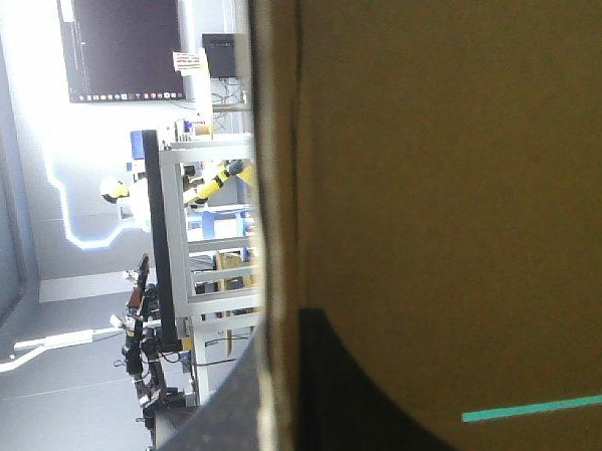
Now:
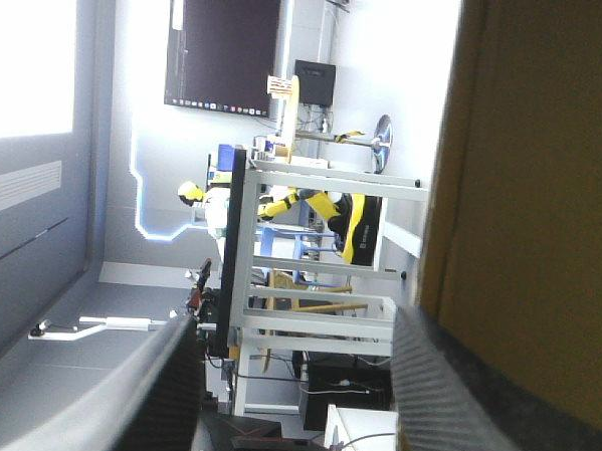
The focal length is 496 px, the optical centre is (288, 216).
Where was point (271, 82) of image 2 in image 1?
[177, 59]
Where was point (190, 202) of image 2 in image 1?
[115, 200]
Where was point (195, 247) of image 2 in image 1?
[135, 247]
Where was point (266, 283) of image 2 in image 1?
[214, 267]
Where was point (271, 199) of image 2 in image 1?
[202, 181]
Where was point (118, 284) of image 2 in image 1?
[61, 301]
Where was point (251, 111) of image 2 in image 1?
[166, 95]
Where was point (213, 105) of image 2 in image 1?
[124, 96]
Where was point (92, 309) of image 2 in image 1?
[39, 332]
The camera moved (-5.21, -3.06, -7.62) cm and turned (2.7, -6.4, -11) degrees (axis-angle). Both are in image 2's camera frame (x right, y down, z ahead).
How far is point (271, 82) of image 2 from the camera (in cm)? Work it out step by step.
In image 1: (177, 59)
Lens distortion: small
Corrected for the turn = (177, 59) rotated by (-2.7, 6.4, 11) degrees = (263, 74)
Parallax in x = 263 - 271 = -8 px, too small to triangulate
Depth ≈ 356.9 cm
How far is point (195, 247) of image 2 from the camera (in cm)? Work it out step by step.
In image 1: (135, 247)
Lens distortion: small
Corrected for the turn = (135, 247) rotated by (-2.7, 6.4, 11) degrees = (188, 245)
Parallax in x = 188 - 195 = -7 px, too small to triangulate
Depth ≈ 604.1 cm
